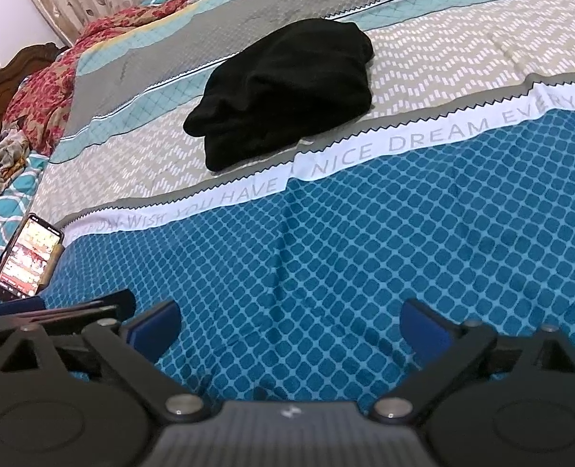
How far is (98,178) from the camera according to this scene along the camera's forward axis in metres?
0.621

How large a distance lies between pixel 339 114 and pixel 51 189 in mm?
789

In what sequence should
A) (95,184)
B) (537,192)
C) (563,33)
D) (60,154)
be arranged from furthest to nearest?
(60,154)
(95,184)
(563,33)
(537,192)

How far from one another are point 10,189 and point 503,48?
1121 millimetres

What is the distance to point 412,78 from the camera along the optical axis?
365mm

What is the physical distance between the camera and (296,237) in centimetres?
30.0

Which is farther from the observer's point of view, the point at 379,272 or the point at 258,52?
the point at 258,52

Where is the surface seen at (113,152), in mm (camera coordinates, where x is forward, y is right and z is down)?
(681, -371, -171)

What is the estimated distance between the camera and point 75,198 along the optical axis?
24.25 inches

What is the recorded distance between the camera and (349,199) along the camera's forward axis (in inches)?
11.38

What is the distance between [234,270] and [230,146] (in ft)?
0.542

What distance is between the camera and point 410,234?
0.245 metres

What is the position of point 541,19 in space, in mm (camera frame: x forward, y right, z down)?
(329, 354, -293)

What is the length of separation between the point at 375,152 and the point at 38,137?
1046mm

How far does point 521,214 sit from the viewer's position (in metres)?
0.207

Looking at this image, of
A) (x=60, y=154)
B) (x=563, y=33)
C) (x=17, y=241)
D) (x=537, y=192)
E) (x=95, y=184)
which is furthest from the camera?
(x=60, y=154)

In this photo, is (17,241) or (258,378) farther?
(17,241)

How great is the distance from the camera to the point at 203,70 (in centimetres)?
67.5

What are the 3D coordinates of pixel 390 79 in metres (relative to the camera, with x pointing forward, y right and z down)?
(0.382, 0.122, -0.182)

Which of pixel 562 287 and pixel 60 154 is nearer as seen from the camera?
pixel 562 287

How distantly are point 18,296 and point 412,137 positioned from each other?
589mm

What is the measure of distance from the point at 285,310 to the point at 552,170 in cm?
23.0

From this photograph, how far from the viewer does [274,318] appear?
10.08 inches
